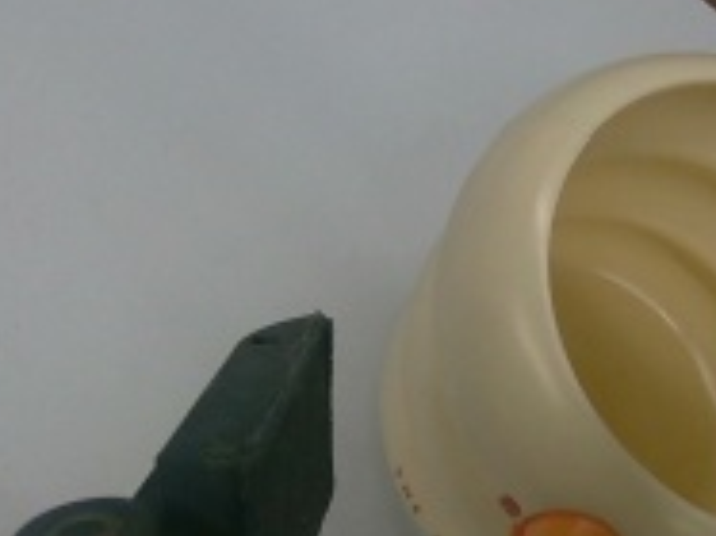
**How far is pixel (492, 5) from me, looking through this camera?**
Around 0.266 metres

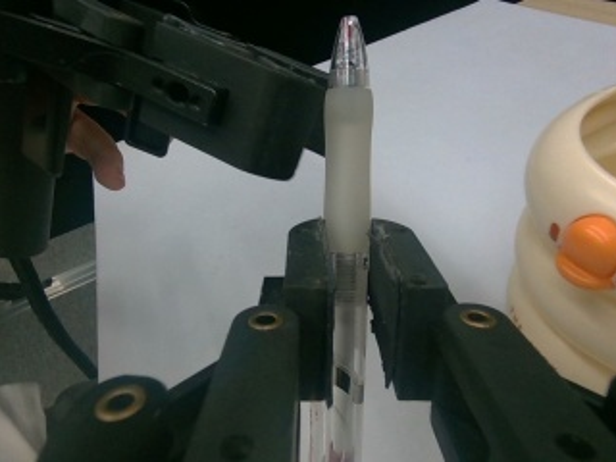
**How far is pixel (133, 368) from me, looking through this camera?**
Around 0.224 metres

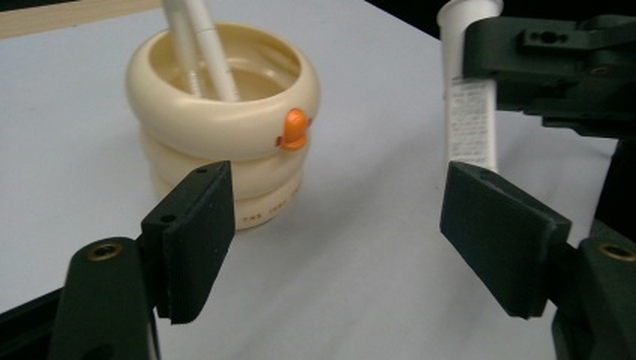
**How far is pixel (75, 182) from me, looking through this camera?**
Around 0.218 metres

